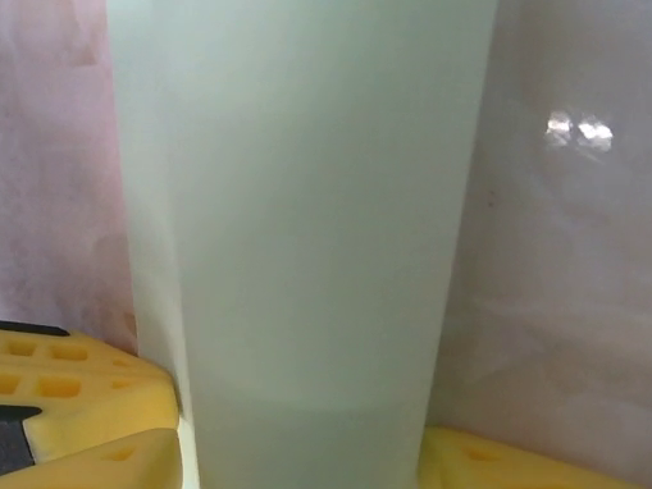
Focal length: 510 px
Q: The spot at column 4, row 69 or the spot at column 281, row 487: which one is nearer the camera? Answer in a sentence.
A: Out of the spot at column 4, row 69 and the spot at column 281, row 487, closest to the camera is the spot at column 281, row 487.
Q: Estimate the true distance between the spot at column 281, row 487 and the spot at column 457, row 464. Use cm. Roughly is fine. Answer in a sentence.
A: The actual distance between the spot at column 281, row 487 and the spot at column 457, row 464 is close to 3 cm.
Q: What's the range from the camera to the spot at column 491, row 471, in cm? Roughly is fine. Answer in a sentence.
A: In camera coordinates, the spot at column 491, row 471 has a depth of 7 cm.
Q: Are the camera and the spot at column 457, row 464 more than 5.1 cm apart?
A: yes
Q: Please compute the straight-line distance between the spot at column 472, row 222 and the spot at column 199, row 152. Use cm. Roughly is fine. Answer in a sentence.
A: The vector from the spot at column 472, row 222 to the spot at column 199, row 152 has a length of 4 cm.
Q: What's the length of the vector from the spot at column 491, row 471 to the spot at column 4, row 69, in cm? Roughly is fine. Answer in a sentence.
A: Taking depth into account, the spot at column 491, row 471 and the spot at column 4, row 69 are 15 cm apart.
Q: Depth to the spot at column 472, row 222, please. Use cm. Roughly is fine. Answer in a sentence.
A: As far as I can tell, the spot at column 472, row 222 is 8 cm from the camera.
